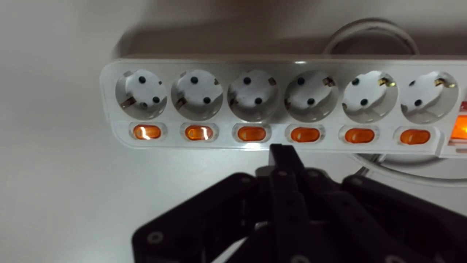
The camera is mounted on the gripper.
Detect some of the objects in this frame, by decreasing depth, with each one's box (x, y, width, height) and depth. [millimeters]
- white power cable: [349, 154, 118, 33]; 254 mm
- white power cable: [323, 18, 97, 37]; 213 mm
- white power strip: [100, 55, 367, 103]; 210 mm

